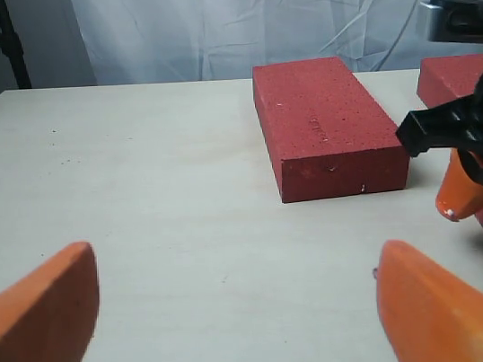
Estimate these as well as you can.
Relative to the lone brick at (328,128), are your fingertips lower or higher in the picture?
lower
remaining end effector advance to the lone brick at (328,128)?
~12.6 inches
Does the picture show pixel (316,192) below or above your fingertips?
above
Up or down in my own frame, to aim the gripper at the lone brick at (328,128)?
down
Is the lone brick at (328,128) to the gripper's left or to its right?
right
